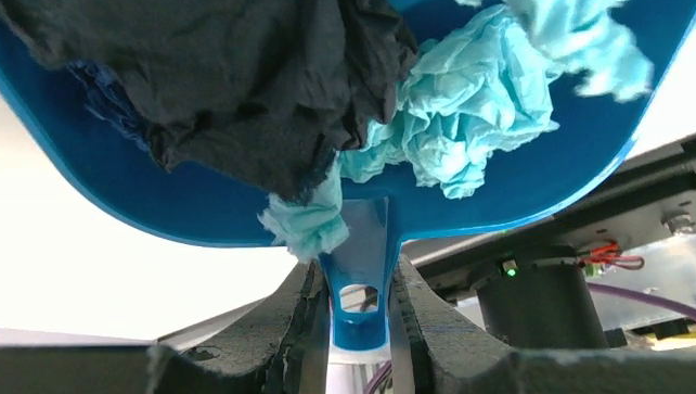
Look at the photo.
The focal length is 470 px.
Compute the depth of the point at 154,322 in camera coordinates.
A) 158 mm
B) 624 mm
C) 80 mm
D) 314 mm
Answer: D)
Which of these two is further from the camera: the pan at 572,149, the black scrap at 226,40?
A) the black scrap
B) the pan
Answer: B)
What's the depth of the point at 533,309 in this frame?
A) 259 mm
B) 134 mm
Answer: A)
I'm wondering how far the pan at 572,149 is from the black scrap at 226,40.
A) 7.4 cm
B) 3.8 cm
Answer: A)
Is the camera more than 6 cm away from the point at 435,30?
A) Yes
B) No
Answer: A)
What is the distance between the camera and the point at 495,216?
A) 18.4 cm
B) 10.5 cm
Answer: B)
